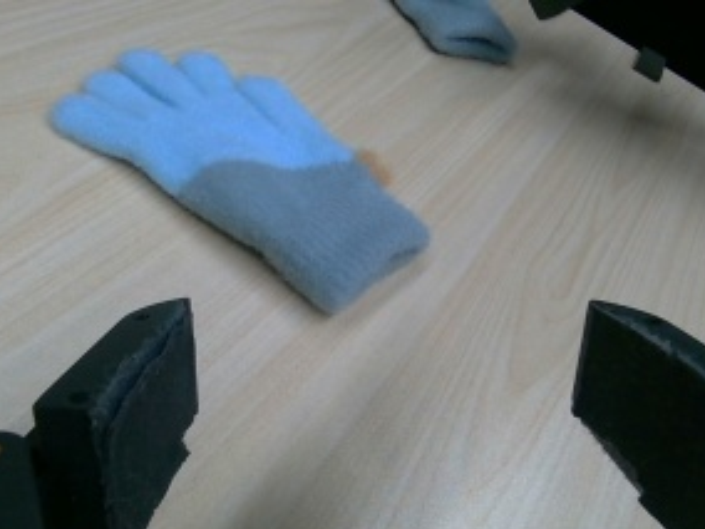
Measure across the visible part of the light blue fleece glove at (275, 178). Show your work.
Actual size ≈ 13.2 cm
Edge pixels: (112, 69), (403, 265)
Size in pixels = √((403 − 112)² + (265 − 69)²) = 351 px
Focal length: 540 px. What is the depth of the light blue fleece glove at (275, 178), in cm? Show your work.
Depth = focal length × actual size ÷ size in pixels = 540 × 13.2 ÷ 351 = 20.3 cm
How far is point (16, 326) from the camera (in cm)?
14.0
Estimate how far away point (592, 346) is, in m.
0.09
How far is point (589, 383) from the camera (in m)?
0.09
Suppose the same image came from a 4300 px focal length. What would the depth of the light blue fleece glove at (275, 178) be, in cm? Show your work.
Depth = focal length × actual size ÷ size in pixels = 4300 × 13.2 ÷ 351 = 161.7 cm
